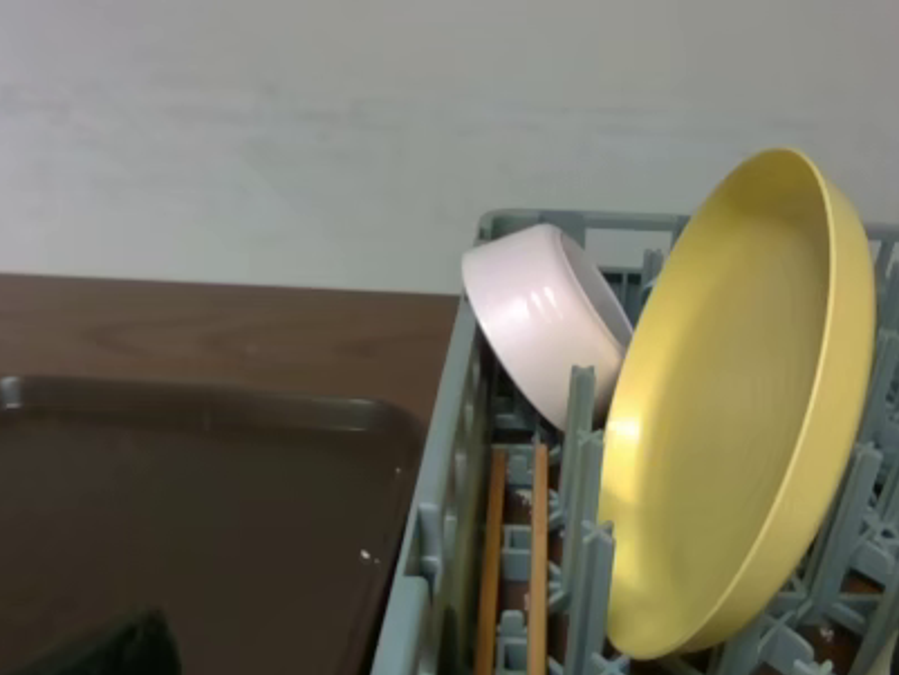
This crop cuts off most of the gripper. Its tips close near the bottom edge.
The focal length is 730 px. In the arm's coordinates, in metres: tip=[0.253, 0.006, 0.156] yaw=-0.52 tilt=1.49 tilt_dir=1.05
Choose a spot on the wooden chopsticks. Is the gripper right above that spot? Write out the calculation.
Wooden chopsticks: at (536, 631)
Where the gripper would land: below the image
Gap right in the image ≈ 0.008 m
Gap up in the image ≈ 0.142 m
Image right, in the arm's axes = (cos(yaw), sin(yaw)) = (cos(-0.52), sin(-0.52)) = (0.868, -0.497)
Image up, in the arm's axes = (-sin(yaw), cos(yaw)) = (0.497, 0.868)
Move = gap right * image right + gap up * image up = 0.008 * (0.868, -0.497) + 0.142 * (0.497, 0.868) = (0.078, 0.119) m
Goal = tip + move = (0.253, 0.006) + (0.078, 0.119) = (0.331, 0.125) m
Distance to move = sqrt(0.078^2 + 0.119^2) = 0.142 m
Lined up (within 0.02 m)? 0.142 >= 0.02, so no
